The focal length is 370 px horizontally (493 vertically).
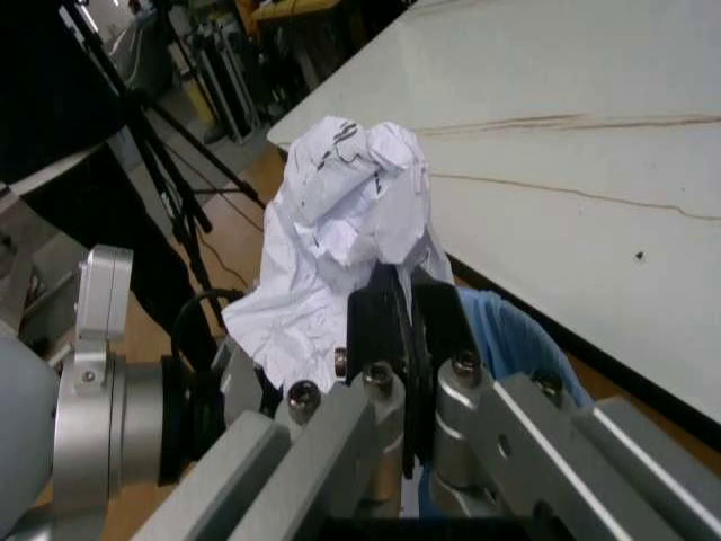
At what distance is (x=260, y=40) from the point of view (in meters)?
2.335

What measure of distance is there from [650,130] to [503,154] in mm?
130

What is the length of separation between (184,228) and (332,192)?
119.3cm

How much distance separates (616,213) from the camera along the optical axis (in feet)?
0.967

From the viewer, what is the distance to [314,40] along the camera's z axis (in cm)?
224.6

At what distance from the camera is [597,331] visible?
9.73 inches

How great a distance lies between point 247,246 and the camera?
212.3 cm

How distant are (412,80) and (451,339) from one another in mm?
578

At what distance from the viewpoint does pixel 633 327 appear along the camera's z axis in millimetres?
239

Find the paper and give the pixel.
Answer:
(338,241)

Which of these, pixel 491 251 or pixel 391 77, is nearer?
pixel 491 251

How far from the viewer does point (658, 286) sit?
24.7cm

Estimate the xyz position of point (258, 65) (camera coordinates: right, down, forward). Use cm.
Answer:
(-68.1, -106.2, 253.6)

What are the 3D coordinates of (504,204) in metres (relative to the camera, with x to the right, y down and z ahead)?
(0.146, -0.047, 0.356)

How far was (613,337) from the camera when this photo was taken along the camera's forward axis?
0.241 metres

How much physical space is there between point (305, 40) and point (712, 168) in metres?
2.279

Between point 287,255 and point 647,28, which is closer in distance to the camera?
point 287,255
